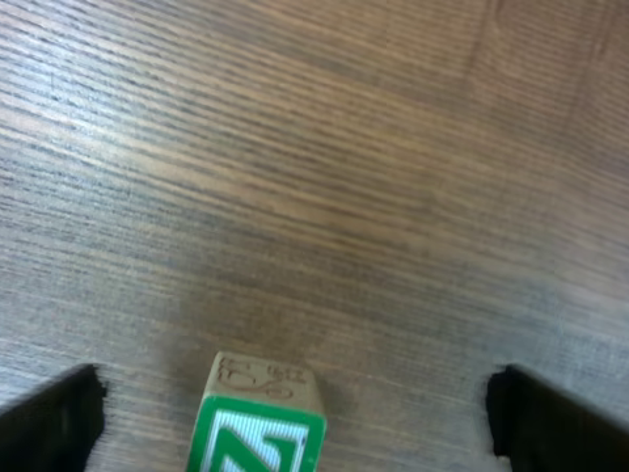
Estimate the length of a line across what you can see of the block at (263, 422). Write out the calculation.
Actual span ≈ 2.9 cm
Edge pixels: (199, 410), (324, 435)
Apparent span = √((324 − 199)² + (435 − 410)²) = 127 px
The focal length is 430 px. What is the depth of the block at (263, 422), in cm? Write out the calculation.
Distance = focal length × actual span / apparent span = 430 × 2.9 / 127 = 9.8 cm
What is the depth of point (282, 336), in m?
0.128
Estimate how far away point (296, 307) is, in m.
0.128
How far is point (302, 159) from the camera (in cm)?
12.6
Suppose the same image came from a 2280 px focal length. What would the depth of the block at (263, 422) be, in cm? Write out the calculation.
Distance = focal length × actual span / apparent span = 2280 × 2.9 / 127 = 52.1 cm
